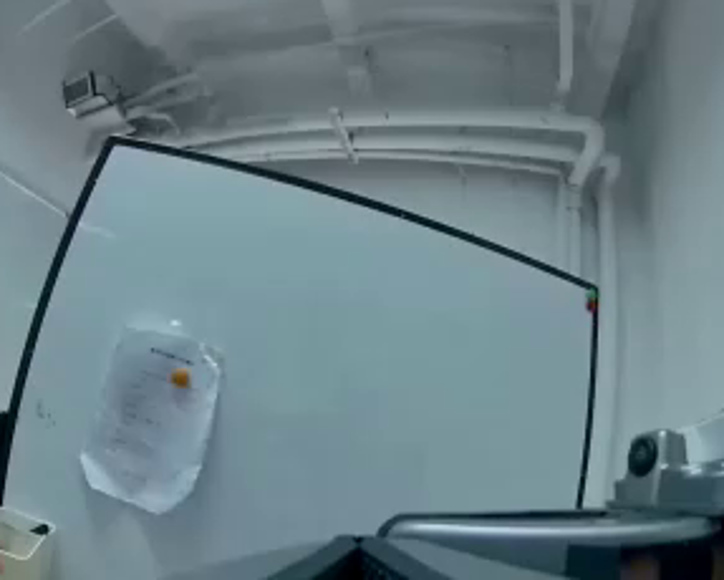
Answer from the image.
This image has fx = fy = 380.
| the spot at [51, 369] observed depth (meters) | 0.526 |
| farthest of the spot at [251, 291] and the spot at [553, 225] | spot at [553, 225] |
| the spot at [44, 122] minus the spot at [271, 399] depth (meters) | 1.525 |
| the spot at [541, 29] or the spot at [142, 515] in front | spot at [142, 515] |
| the spot at [142, 515] to the spot at [51, 369] dist (meters) | 0.294 |
